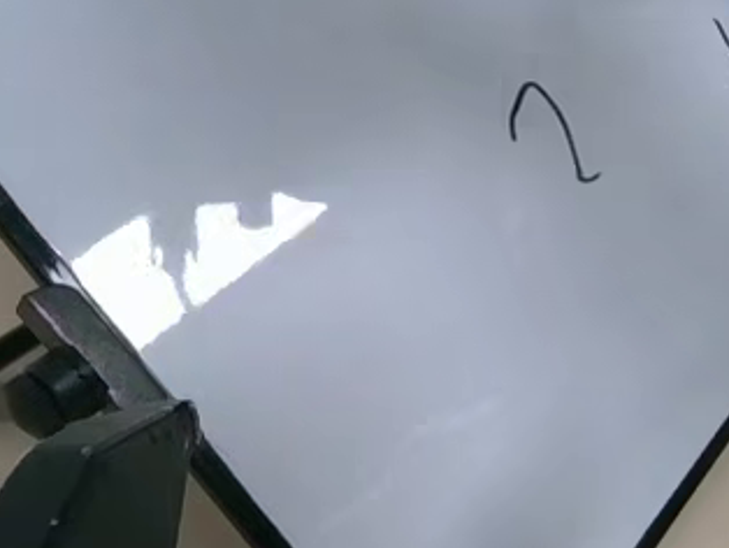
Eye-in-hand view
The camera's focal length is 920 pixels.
I'm wondering how far point <634, 275> is from the black side knob near <33, 393>. Measure in mm. Format: JSON

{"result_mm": 134}

For this image, determine the depth of the black side knob near <33, 393>. Measure in mm. Format: JSON

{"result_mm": 139}

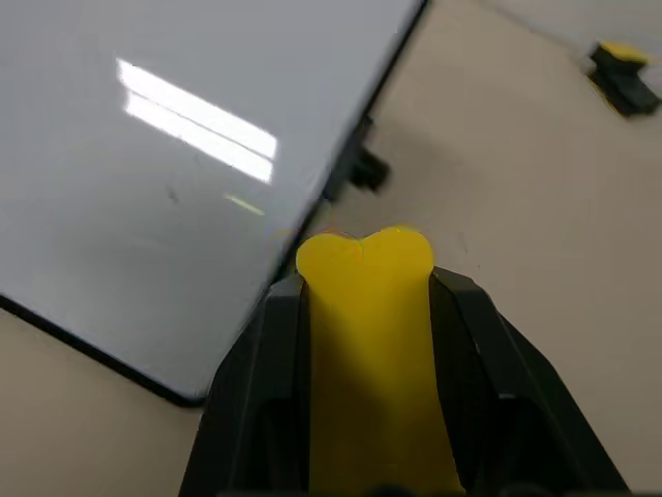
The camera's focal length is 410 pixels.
I'm wondering how far point <358, 308> is from the eraser near <366, 312>. Measure in mm. Format: JSON

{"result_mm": 2}

For this image, determine the depth of the eraser near <366, 312>. Measure in mm. Format: JSON

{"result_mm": 92}

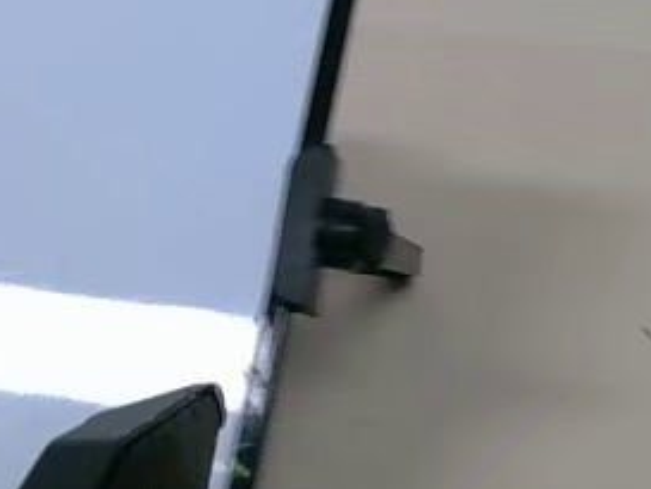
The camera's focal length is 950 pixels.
I'm wondering how far point <129, 416> is from point <177, 316>. Measure in mm. Format: JSON

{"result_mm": 94}

For this image, determine the depth of point <129, 416>. Measure in mm. Format: JSON

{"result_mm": 88}

